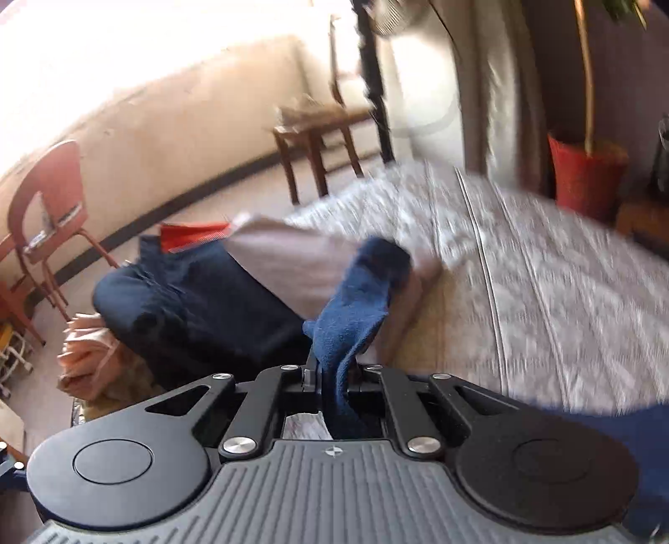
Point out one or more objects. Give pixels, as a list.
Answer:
- blue sleeve (355, 301)

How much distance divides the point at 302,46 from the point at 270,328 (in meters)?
2.319

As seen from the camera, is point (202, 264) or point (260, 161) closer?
point (202, 264)

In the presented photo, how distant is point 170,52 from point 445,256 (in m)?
2.381

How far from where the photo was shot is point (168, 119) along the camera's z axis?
1.773m

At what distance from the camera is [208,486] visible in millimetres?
45

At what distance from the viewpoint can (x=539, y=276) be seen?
9.71 inches

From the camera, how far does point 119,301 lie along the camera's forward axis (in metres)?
0.245

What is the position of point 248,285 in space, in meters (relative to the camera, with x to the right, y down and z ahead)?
(-0.074, 0.005, 0.265)

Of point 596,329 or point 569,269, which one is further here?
point 569,269

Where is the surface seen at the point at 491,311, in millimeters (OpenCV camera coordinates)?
(133, 26, 238)

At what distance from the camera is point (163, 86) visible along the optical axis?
1.638 meters

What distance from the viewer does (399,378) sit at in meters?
0.084

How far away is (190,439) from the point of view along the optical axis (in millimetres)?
56

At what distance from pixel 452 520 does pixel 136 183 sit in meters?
2.425

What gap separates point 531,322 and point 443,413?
20.0cm

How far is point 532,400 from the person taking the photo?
172 millimetres
